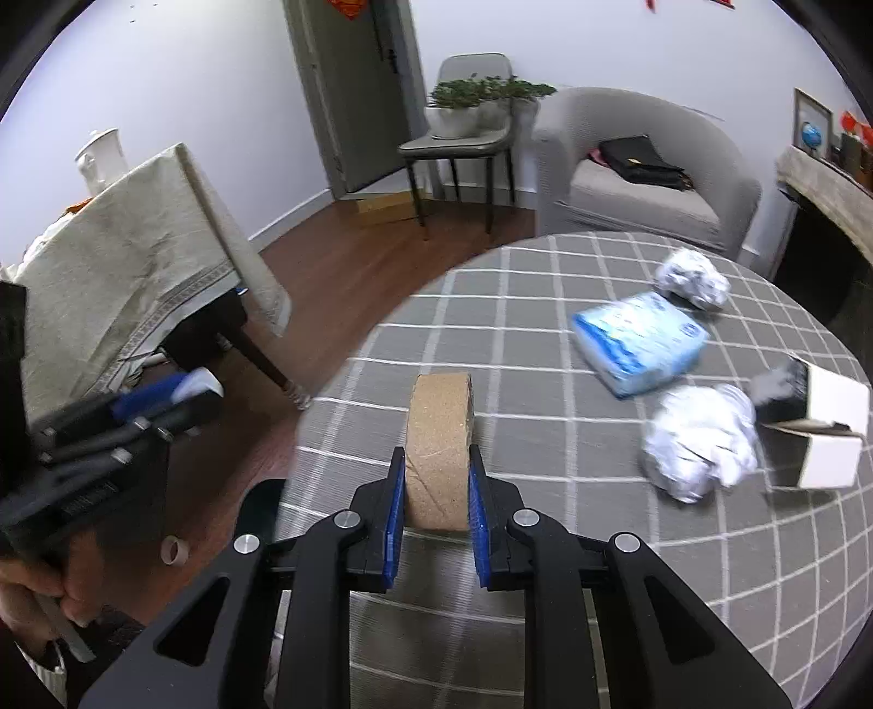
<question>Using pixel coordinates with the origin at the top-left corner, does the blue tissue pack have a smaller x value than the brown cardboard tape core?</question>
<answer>no</answer>
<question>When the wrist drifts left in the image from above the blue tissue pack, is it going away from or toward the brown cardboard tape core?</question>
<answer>toward</answer>
